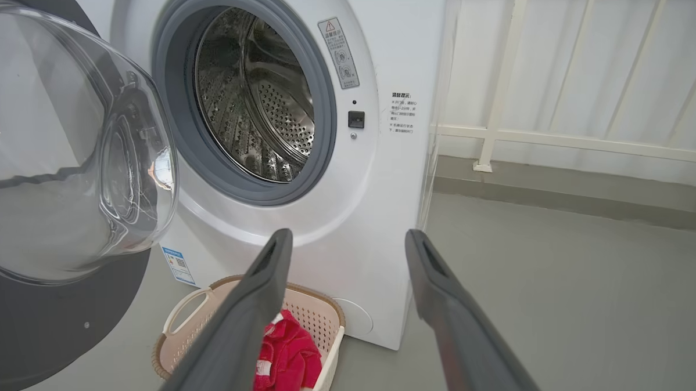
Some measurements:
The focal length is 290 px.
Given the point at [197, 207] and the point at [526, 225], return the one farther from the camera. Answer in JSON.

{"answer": "point at [526, 225]"}

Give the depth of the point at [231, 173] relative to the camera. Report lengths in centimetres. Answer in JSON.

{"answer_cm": 59.0}

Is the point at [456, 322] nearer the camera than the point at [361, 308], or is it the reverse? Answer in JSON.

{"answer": "point at [456, 322]"}

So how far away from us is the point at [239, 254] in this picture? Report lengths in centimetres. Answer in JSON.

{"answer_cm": 59.5}

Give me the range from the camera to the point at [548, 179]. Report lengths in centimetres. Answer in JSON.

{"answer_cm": 121.6}

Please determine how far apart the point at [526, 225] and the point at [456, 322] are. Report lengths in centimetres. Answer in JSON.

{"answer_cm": 117.0}

